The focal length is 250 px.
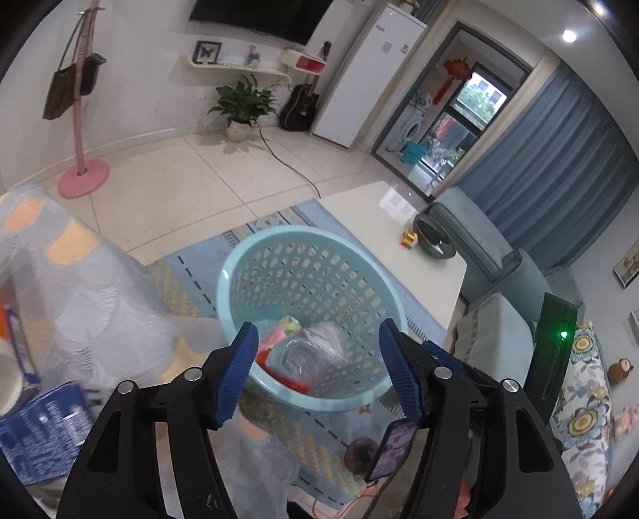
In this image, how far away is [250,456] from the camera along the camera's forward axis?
117 mm

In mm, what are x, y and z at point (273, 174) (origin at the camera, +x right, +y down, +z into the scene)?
(-316, -618, 1585)

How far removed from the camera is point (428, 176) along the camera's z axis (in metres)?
3.319

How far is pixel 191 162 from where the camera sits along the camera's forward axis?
1.309 meters

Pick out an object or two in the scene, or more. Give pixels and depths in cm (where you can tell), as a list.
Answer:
- clear plastic bottle (315, 351)
- cloth-covered table (80, 288)
- blue carton (36, 430)
- light blue perforated basket (279, 236): 33.8 cm

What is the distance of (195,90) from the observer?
121.3 cm

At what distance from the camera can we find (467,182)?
6.902ft

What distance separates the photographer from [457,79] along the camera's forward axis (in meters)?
2.550

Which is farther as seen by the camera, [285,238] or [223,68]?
[223,68]

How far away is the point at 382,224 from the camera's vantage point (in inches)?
38.79

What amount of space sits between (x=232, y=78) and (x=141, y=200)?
3.727 feet

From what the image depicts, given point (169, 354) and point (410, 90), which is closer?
point (169, 354)

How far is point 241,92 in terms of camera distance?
4.402 feet

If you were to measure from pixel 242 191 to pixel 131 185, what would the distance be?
0.675m

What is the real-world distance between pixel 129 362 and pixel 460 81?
443.5cm

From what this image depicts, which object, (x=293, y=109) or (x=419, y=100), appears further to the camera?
(x=419, y=100)

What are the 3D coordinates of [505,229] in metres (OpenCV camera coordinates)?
(1.962, -0.367, 2.029)

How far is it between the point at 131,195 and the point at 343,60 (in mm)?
2300
